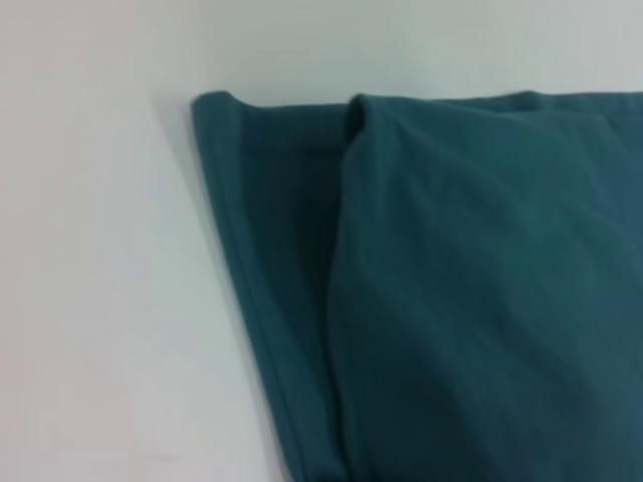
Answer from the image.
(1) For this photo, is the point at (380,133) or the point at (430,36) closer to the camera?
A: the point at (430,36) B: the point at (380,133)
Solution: B
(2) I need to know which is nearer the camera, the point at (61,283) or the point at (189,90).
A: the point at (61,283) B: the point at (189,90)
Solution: A
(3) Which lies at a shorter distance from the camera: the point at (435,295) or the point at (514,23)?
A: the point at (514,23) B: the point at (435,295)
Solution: B
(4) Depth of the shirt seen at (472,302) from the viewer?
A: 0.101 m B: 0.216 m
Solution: B
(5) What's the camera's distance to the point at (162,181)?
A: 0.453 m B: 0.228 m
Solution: B
